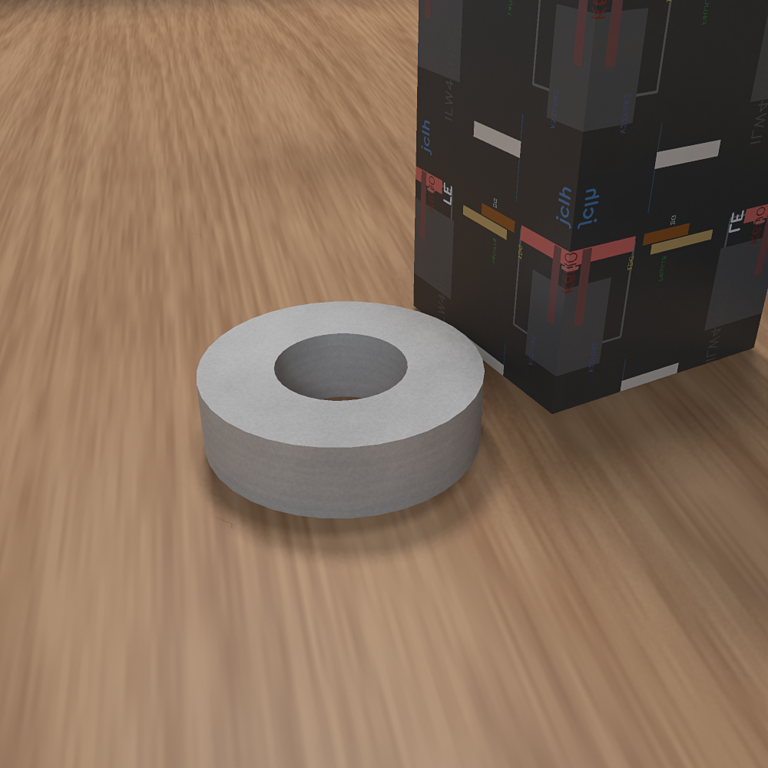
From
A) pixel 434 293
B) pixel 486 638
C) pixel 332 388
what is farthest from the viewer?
pixel 434 293

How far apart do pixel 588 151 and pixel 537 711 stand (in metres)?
0.117

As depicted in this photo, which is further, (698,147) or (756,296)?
(756,296)

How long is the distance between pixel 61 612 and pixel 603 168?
147 millimetres

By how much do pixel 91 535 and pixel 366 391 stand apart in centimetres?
8.0

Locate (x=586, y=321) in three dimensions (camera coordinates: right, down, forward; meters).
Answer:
(0.050, -0.015, 0.229)

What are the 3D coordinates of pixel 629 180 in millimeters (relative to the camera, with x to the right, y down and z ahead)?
(56, -47, 215)

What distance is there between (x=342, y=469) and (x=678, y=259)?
0.103 m

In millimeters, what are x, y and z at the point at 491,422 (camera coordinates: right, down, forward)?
(27, 10, 237)

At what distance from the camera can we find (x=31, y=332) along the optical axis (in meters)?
0.279

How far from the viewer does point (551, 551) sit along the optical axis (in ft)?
0.642

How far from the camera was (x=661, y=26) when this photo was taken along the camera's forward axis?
0.198 m

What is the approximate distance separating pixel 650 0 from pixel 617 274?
6.2 centimetres

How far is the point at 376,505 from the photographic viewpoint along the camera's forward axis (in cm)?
20.4

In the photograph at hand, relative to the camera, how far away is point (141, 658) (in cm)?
17.1

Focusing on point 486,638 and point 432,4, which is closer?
point 486,638

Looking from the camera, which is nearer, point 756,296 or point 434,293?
point 756,296

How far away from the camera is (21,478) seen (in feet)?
0.713

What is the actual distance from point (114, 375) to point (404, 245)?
122mm

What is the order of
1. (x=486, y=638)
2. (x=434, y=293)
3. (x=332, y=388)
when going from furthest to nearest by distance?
(x=434, y=293)
(x=332, y=388)
(x=486, y=638)

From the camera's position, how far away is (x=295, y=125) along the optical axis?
1.518 feet

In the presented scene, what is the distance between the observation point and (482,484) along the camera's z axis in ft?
0.707

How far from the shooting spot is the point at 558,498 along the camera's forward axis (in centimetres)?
21.1
